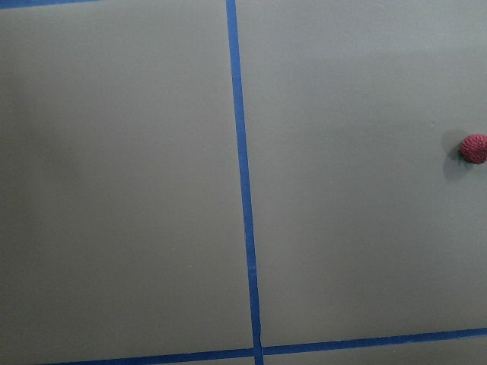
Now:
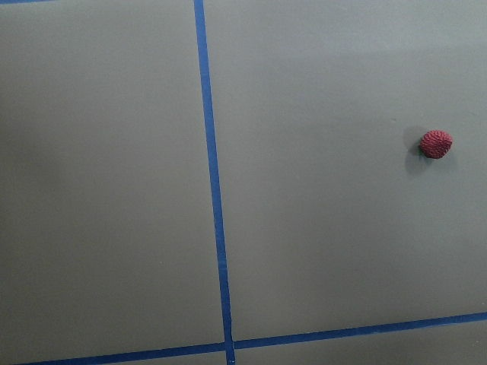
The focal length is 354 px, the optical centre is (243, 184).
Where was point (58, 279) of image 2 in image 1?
[88, 281]
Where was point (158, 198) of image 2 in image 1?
[188, 201]
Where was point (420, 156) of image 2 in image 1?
[459, 160]
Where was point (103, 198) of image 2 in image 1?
[133, 201]
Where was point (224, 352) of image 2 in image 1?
[252, 358]
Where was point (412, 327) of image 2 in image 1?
[447, 337]
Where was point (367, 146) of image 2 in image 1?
[404, 150]
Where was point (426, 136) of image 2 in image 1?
[467, 140]
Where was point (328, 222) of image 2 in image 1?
[361, 228]
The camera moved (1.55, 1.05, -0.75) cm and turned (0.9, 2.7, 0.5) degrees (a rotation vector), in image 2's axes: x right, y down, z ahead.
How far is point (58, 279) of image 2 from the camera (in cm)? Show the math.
Match in image 1: (88, 281)
Lens distortion: small
Without the rotation = (88, 281) rotated by (-0.9, -2.7, -0.5) degrees = (68, 291)
Parallax in y = 291 - 279 = 12 px
Pixels from centre = 291 - 184 = 107 px
Depth = (focal length · move down - pixels from centre · move ahead) / parallax = (354 · 1.05 - 107 · (-0.75)) / 12 = (371.7 - (-80.25)) / 12 = 451.95 / 12 = 37.7 cm
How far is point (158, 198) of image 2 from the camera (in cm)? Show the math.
Match in image 1: (188, 201)
Lens distortion: small
Without the rotation = (188, 201) rotated by (-0.9, -2.7, -0.5) degrees = (171, 207)
Parallax in x = 171 - 158 = 13 px
Pixels from centre = 171 - 243 = -72 px
Depth = (focal length · move right - pixels from centre · move ahead) / parallax = (354 · 1.55 - (-72) · (-0.75)) / 13 = (548.7 - 54) / 13 = 494.7 / 13 = 38.1 cm
